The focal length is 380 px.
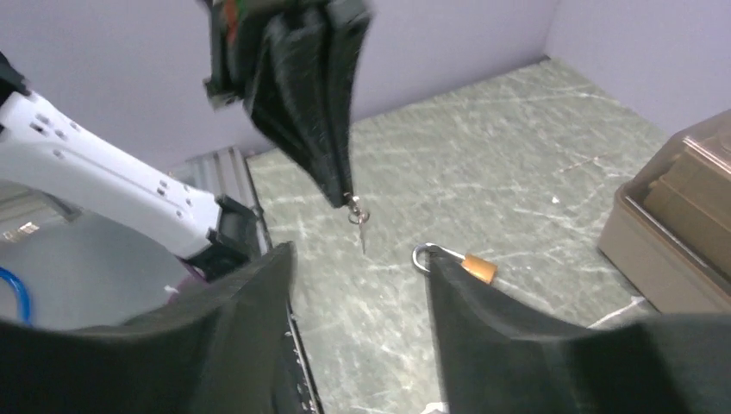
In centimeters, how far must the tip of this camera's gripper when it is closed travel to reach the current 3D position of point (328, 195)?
9.5

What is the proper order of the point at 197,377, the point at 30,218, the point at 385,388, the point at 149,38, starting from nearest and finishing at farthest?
1. the point at 197,377
2. the point at 385,388
3. the point at 149,38
4. the point at 30,218

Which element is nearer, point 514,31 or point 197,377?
point 197,377

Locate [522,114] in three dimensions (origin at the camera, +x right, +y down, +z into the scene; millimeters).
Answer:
(292, -176, 722)

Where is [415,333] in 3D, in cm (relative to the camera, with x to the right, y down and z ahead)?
(5.6, 16.3, 47.7)

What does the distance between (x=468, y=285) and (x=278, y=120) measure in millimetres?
166

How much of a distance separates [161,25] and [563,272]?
2.157ft

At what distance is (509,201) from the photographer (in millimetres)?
594

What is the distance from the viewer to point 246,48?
6.70 inches

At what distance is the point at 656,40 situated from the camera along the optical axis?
62.7 centimetres

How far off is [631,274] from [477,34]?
525mm

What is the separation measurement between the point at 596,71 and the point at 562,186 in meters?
0.320

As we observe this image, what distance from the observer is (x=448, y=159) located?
2.170 feet

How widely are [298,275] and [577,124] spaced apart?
570 millimetres

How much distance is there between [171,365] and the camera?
6.0 cm

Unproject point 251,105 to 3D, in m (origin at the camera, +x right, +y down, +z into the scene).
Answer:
(-0.070, -0.057, 0.215)

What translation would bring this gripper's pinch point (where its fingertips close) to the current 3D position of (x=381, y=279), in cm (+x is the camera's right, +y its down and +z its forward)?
(1.9, 8.6, 37.7)

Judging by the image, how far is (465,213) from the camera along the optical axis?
1.927 ft

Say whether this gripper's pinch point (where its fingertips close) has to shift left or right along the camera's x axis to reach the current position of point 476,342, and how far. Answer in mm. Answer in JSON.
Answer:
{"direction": "right", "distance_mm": 27}

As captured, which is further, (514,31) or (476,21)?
(514,31)

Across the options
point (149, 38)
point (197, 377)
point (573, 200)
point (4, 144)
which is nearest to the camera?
point (197, 377)

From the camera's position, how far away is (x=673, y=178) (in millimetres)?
397

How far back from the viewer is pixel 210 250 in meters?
0.409

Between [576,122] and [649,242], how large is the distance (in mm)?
333

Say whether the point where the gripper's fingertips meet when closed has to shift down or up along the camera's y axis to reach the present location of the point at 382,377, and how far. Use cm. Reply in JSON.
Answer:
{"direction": "down", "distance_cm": 18.7}

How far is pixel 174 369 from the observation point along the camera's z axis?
0.061 metres

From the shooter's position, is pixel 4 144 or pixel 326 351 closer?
pixel 4 144
